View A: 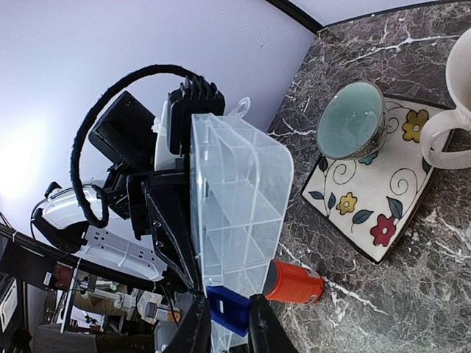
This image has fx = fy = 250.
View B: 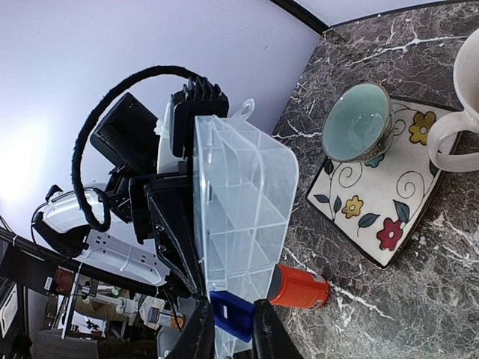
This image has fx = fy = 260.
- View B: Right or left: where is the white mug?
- right
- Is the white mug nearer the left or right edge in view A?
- right
